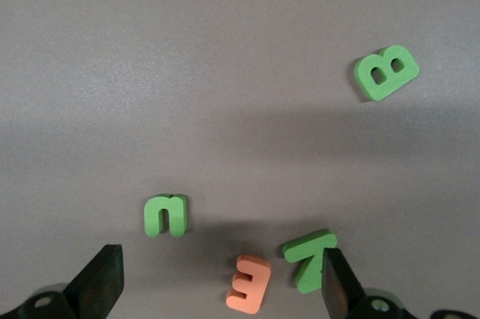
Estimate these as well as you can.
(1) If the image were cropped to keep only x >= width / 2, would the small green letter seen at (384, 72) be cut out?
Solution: no
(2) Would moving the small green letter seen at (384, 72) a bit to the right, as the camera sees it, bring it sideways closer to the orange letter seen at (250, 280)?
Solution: no
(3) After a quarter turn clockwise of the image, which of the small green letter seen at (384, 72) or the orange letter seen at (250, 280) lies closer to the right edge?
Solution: the small green letter
